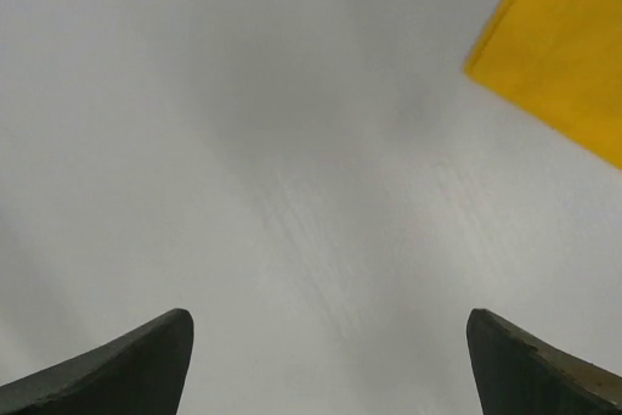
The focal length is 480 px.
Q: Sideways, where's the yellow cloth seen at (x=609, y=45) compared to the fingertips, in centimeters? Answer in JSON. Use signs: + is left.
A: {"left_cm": -12.0}
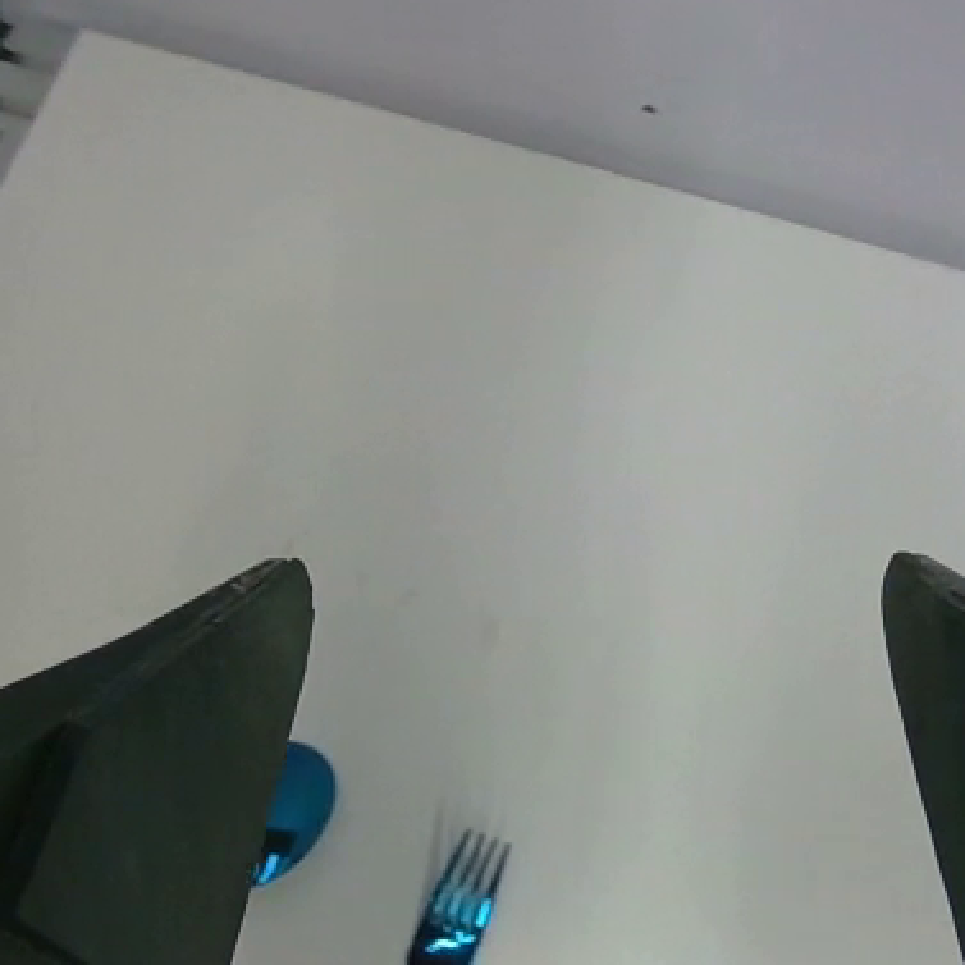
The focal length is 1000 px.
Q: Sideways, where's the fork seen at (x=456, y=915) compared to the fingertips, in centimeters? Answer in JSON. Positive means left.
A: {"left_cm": 4.9}
